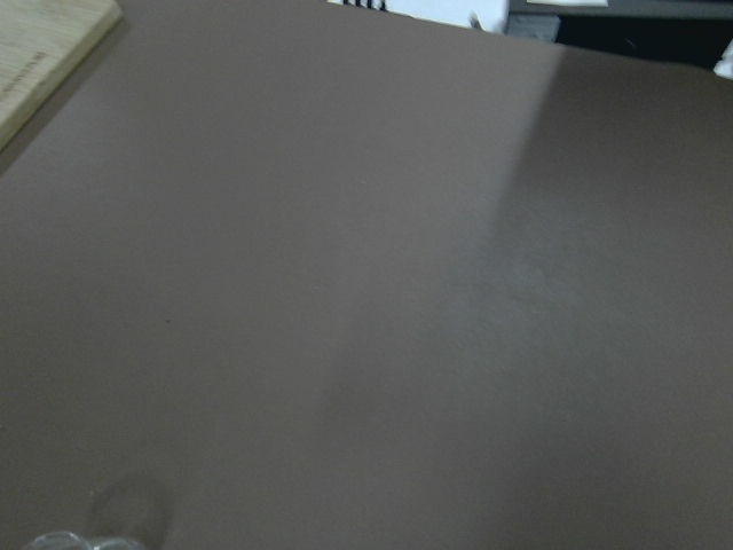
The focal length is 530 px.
Q1. If I'm looking through this camera, how far away is the spot at pixel x=505, y=217 in inches?
A1. 15.2 inches

Q2. What depth does the camera see the spot at pixel x=585, y=59 at in inches?
A2. 17.7 inches

Q3. depth of the spot at pixel x=404, y=385
Report lengths in inches.
A3. 13.2 inches

Q4. Tell me how far into the scene the spot at pixel x=156, y=193 sits, measured from the camera. Report lengths in inches.
A4. 16.6 inches

Q5. So how far is the spot at pixel x=505, y=217 from the spot at pixel x=704, y=519 in inches?
A5. 8.6 inches

Q6. How far do you reckon the spot at pixel x=175, y=244 is from the spot at pixel x=404, y=385 in inches?
A6. 8.0 inches

Q7. Need the camera-distance difference: the spot at pixel x=396, y=149 minus the spot at pixel x=704, y=519. Report lengths in inches.
A7. 5.3 inches

Q8. How far into the scene is the spot at pixel x=175, y=244, counting from the camera in inches?
A8. 15.7 inches

